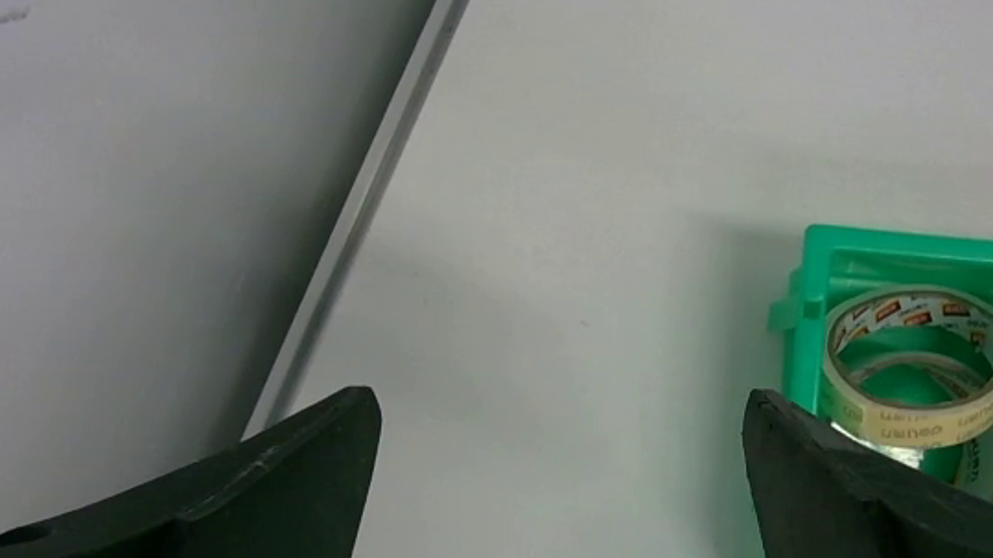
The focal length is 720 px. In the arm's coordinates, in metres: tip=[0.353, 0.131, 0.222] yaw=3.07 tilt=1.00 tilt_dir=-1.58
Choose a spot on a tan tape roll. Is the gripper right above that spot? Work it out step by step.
Tan tape roll: at (901, 424)
Going straight down, the gripper lands at: (613, 400)
Offset right in the picture ≈ 0.116 m
Offset up in the picture ≈ -0.010 m
Picture right, in the arm's axes = (cos(yaw), sin(yaw)) = (cos(3.07), sin(3.07)) = (-0.997, 0.072)
Picture up, in the arm's axes = (-sin(yaw), cos(yaw)) = (-0.072, -0.997)
Move = offset right × picture right + offset up × picture up = 0.116 × (-0.997, 0.072) + (-0.010) × (-0.072, -0.997) = (-0.115, 0.018) m
Target = tip + move = (0.353, 0.131) + (-0.115, 0.018) = (0.238, 0.149) m
Length of the move = √((-0.115)² + 0.018²) = 0.116 m
Lined up (within 0.02 m)? 0.116 ≥ 0.02, so no
